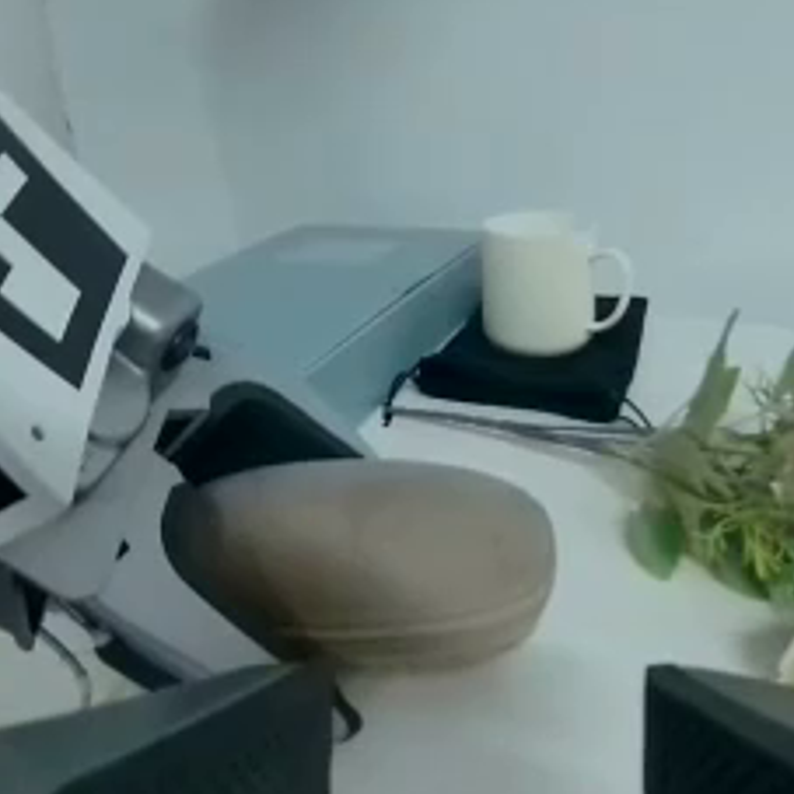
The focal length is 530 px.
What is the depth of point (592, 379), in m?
0.338
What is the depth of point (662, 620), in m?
0.205
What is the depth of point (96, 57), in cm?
42.1
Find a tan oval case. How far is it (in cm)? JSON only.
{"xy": [369, 557], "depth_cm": 16.3}
